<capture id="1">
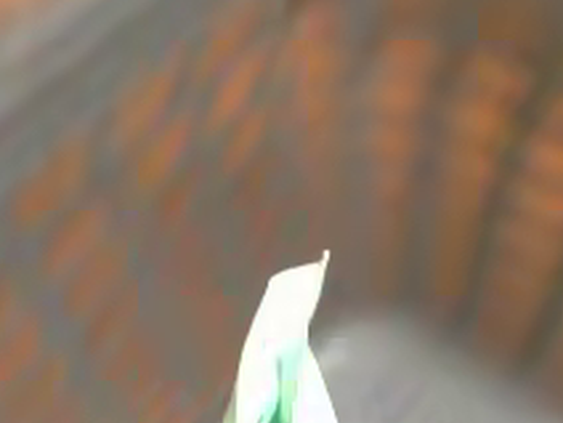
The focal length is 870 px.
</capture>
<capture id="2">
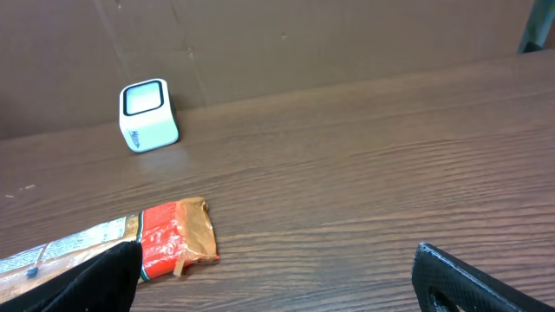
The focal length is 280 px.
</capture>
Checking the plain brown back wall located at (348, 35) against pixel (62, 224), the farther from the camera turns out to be the plain brown back wall located at (348, 35).
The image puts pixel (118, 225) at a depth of 31.1 cm.
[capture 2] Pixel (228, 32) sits 55.6 cm from the camera.
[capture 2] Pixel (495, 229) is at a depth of 27.1 cm.
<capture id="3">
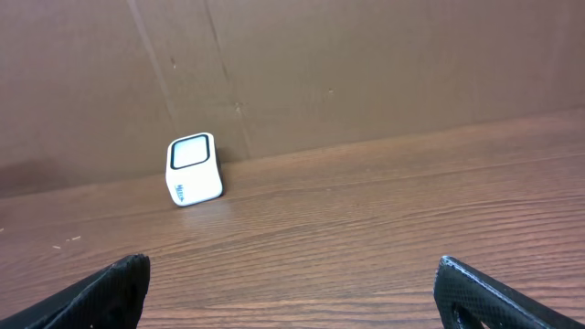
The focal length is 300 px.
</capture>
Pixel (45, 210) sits 64.8 cm from the camera.
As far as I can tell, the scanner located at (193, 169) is 51.7 cm from the camera.
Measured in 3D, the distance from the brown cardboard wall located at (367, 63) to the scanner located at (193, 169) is 37.6 cm.
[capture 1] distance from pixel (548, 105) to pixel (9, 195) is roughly 17.3 cm
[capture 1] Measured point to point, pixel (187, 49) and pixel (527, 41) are 10.9 cm apart.
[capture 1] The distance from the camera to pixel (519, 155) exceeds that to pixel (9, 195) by 6.6 cm.
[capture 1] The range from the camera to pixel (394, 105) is 32.7 cm.
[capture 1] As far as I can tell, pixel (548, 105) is 28.5 cm from the camera.
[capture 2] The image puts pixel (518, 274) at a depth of 23.5 cm.
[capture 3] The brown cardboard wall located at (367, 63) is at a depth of 56.2 cm.
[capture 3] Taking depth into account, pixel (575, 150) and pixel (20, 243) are 94.0 cm apart.
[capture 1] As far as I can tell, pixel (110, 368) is 32.6 cm from the camera.
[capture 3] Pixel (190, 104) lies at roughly 62.9 cm from the camera.
